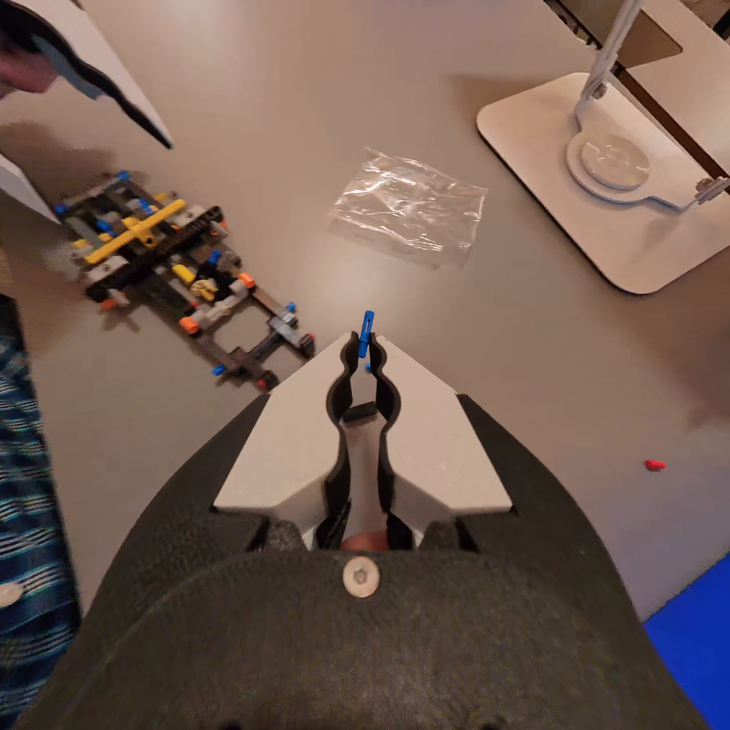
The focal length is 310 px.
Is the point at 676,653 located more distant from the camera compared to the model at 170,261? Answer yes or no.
No
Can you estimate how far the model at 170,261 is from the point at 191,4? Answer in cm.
Roughly 30.7 cm in a straight line.
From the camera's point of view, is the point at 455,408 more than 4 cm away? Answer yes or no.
Yes
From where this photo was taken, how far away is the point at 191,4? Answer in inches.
I'd say 12.2 in.
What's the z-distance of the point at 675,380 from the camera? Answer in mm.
About 227 mm.
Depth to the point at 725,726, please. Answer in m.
0.117 m from the camera.
